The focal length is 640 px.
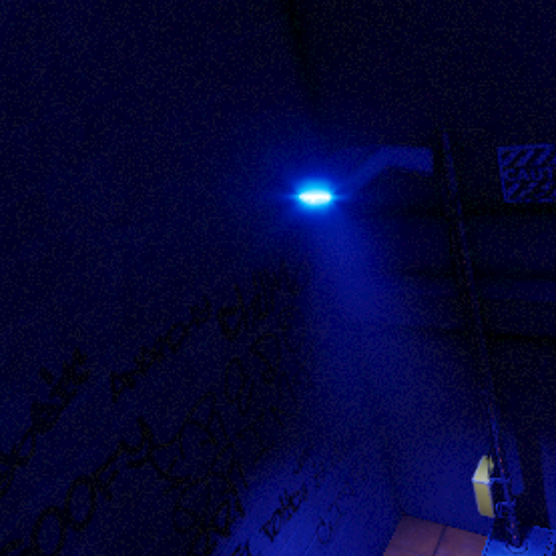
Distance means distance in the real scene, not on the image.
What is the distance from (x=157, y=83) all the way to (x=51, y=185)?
4.38 feet

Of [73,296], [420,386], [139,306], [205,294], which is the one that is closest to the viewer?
[73,296]

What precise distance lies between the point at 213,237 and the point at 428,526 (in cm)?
557

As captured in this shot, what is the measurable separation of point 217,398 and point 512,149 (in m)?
3.68

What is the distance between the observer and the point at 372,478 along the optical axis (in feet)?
27.8

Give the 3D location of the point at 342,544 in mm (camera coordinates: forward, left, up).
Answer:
(7895, -785, -3190)

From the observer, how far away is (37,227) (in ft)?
14.4

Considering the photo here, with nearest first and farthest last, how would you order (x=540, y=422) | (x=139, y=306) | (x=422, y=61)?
(x=139, y=306), (x=422, y=61), (x=540, y=422)

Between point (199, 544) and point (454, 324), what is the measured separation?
326cm

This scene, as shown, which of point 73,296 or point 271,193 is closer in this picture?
point 73,296

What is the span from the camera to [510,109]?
5922 millimetres

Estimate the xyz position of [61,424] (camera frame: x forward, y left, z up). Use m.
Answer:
(4.63, 1.51, -1.01)

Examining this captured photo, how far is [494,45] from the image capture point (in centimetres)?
570

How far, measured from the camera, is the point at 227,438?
6.09m

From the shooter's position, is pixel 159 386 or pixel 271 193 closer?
pixel 159 386

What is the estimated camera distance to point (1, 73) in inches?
163

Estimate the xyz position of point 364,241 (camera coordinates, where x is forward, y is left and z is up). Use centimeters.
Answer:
(740, -101, 44)

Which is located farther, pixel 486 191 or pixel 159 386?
pixel 486 191

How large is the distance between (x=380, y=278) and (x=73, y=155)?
373 centimetres

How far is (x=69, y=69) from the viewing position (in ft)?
14.9

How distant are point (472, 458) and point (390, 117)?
4.30 meters

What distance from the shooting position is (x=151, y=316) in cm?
526

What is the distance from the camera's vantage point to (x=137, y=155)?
16.6 ft
